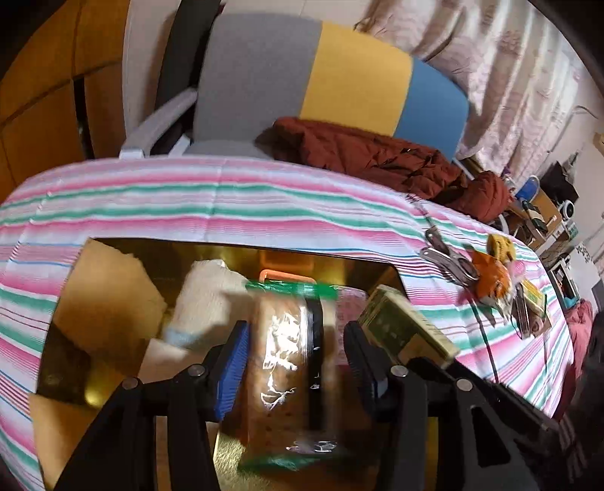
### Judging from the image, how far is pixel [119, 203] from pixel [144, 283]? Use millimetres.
181

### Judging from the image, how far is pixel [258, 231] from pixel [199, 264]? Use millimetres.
100

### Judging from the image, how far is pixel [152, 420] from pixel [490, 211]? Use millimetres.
733

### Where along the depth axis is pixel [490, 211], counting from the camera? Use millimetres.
457

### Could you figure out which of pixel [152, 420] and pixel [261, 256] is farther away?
pixel [261, 256]

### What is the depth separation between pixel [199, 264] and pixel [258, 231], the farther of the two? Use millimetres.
89

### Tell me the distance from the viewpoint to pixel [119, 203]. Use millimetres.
228

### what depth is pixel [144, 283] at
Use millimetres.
134

